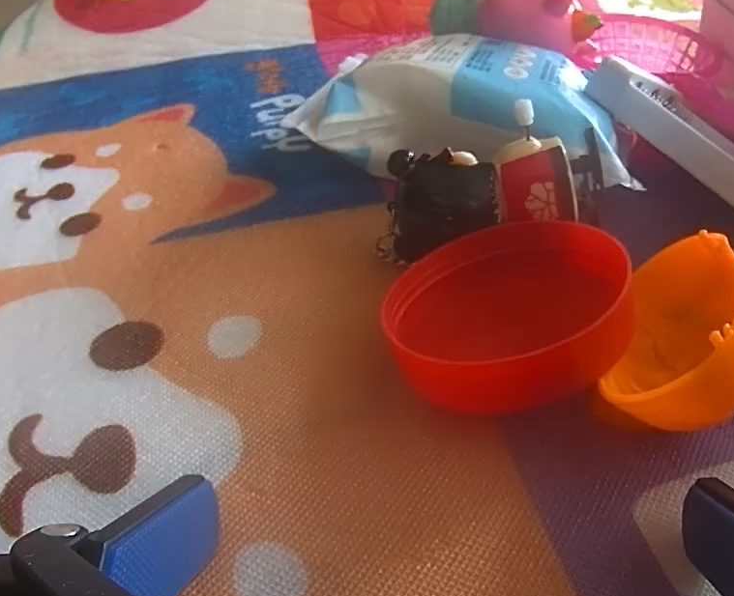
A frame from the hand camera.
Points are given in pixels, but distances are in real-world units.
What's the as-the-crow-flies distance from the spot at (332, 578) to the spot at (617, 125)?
Just about 18.2 cm.
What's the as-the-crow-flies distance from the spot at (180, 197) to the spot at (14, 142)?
Just about 12.3 cm.
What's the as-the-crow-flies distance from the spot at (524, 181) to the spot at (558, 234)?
Just about 3.1 cm.
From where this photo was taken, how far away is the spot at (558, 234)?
The depth is 18.1 cm.
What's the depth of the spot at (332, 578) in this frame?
The camera is 14.2 cm from the spot at (332, 578).
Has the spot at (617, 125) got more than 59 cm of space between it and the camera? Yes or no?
No
